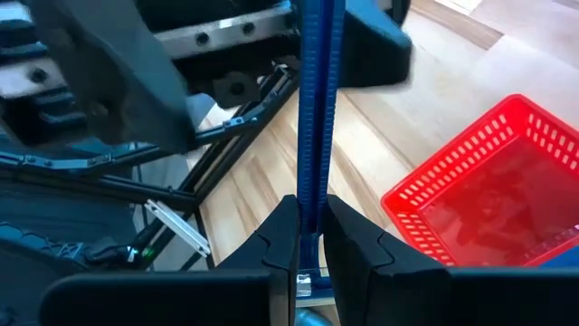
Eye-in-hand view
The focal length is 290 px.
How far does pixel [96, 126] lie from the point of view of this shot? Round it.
~11 cm
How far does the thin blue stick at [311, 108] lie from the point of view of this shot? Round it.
~8 cm
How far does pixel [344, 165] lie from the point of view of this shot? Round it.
~41 cm
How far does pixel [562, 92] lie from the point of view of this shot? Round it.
~27 cm
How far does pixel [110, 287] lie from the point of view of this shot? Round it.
~3 cm
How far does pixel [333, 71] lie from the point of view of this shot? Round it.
~8 cm
